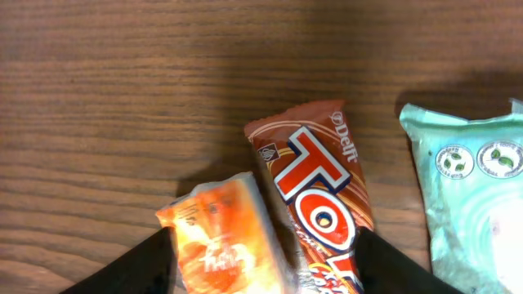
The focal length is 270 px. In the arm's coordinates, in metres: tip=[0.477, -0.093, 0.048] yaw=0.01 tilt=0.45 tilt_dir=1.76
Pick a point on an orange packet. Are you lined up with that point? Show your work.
Orange packet: at (227, 249)
Spot straight below the gripper: (266, 219)
Gap right in the image ≈ -0.017 m
Gap up in the image ≈ -0.014 m
Image right, in the arm's axes = (cos(yaw), sin(yaw)) = (cos(0.01), sin(0.01)) = (1.000, 0.010)
Image up, in the arm's axes = (-sin(yaw), cos(yaw)) = (-0.010, 1.000)
Move = gap right · image right + gap up · image up = -0.017 · (1.000, 0.010) + (-0.014) · (-0.010, 1.000) = (-0.017, -0.014) m
Goal = tip + move = (0.477, -0.093) + (-0.017, -0.014) = (0.460, -0.107) m
Distance to move = √((-0.017)² + (-0.014)²) = 0.022 m
Lined up (within 0.02 m)? 0.022 ≥ 0.02, so no
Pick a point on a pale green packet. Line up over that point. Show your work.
Pale green packet: at (467, 151)
Spot straight below the gripper: (266, 219)
Gap right in the image ≈ 0.083 m
Gap up in the image ≈ 0.033 m
Image right, in the arm's axes = (cos(yaw), sin(yaw)) = (cos(0.01), sin(0.01)) = (1.000, 0.010)
Image up, in the arm's axes = (-sin(yaw), cos(yaw)) = (-0.010, 1.000)
Move = gap right · image right + gap up · image up = 0.083 · (1.000, 0.010) + 0.033 · (-0.010, 1.000) = (0.083, 0.034) m
Goal = tip + move = (0.477, -0.093) + (0.083, 0.034) = (0.560, -0.059) m
Distance to move = √(0.083² + 0.034²) = 0.090 m
Lined up before the move (within 0.02 m)? 0.090 ≥ 0.02, so no
